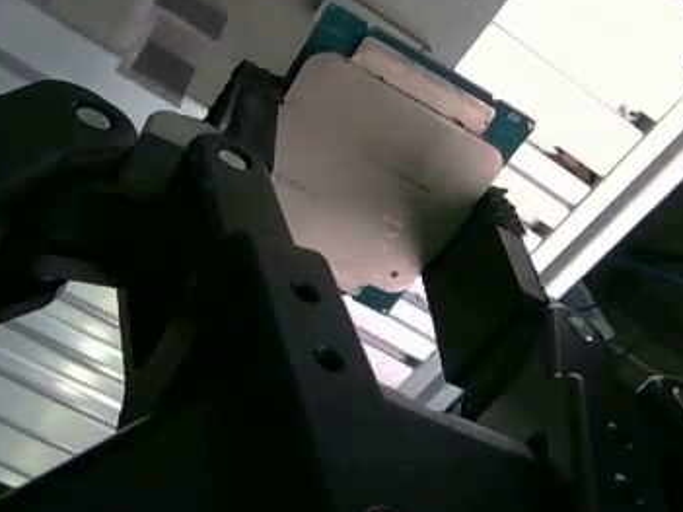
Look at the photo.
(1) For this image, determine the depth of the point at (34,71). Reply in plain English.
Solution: It's 15.1 inches away.
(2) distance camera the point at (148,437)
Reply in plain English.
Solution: That's 2.9 inches.
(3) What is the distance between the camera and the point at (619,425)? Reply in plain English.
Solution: Approximately 3.9 inches.
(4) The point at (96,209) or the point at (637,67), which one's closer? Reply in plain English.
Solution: The point at (96,209) is closer to the camera.
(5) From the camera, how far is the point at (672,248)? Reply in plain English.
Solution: About 53.7 inches.
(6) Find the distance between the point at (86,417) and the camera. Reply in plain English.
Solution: Somewhere near 20.3 inches.
